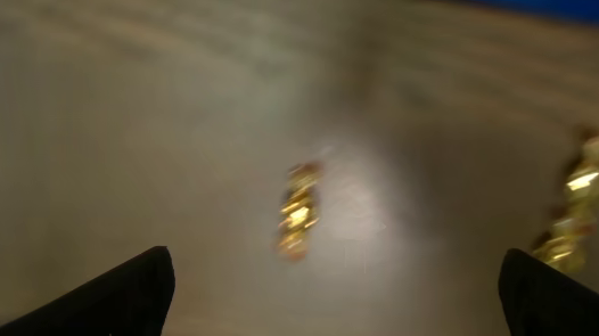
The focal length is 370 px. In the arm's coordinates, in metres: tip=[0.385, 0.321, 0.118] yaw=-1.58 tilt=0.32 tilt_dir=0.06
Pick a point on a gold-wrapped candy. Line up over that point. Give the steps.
Gold-wrapped candy: pixel (300, 214)
Spot straight below the gripper: (347, 146)
Offset right in the image ≈ -0.029 m
Offset up in the image ≈ -0.045 m
Image right, in the arm's axes = (cos(yaw), sin(yaw)) = (cos(-1.58), sin(-1.58)) = (-0.009, -1.000)
Image up, in the arm's axes = (-sin(yaw), cos(yaw)) = (1.000, -0.009)
Move = offset right × image right + offset up × image up = -0.029 × (-0.009, -1.000) + (-0.045) × (1.000, -0.009) = (-0.045, 0.029) m
Target = tip + move = (0.385, 0.321) + (-0.045, 0.029) = (0.340, 0.350) m
Length of the move = √((-0.045)² + 0.029²) = 0.054 m
Lined up to begin with (within 0.02 m)? 0.054 ≥ 0.02, so no
